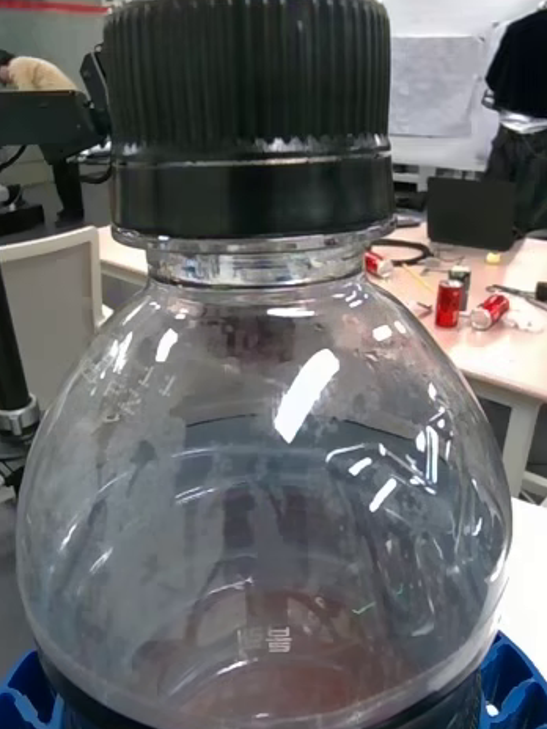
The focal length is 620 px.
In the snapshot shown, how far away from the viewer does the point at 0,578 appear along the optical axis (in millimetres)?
1750

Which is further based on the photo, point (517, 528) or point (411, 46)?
point (411, 46)

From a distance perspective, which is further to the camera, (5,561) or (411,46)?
(411,46)

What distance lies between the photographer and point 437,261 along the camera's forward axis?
189.5cm

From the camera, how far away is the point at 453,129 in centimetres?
555.6

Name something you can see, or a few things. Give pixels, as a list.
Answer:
- black cap [253,113]
- bottle [267,505]

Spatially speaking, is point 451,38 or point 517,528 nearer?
point 517,528

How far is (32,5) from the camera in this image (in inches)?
274.13

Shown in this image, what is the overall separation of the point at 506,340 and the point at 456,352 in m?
0.14

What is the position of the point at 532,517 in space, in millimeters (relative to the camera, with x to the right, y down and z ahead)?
(288, 171, 671)

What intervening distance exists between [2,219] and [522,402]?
16.888ft

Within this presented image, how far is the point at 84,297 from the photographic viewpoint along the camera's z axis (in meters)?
1.68

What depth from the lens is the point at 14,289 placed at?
4.875ft

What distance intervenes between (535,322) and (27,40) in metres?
7.35

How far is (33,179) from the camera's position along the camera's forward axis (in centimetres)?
597.9

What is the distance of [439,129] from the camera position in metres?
5.64

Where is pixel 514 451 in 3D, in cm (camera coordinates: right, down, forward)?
(48.8, 17.7, 123.0)

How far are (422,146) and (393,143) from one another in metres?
0.30
